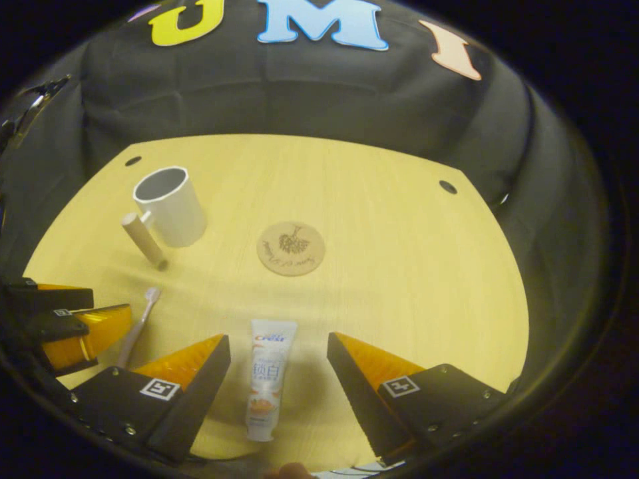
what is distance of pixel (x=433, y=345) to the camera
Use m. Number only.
0.222
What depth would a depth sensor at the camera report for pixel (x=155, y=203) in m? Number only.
0.179
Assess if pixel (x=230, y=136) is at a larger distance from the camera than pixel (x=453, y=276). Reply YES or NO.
YES
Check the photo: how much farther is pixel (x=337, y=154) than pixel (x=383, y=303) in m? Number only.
0.250
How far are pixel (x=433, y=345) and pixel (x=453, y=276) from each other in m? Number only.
0.133
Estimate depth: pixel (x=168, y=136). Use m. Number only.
0.547
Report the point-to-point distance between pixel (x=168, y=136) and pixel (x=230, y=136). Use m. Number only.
0.286
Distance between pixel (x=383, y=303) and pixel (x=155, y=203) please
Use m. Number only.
0.305
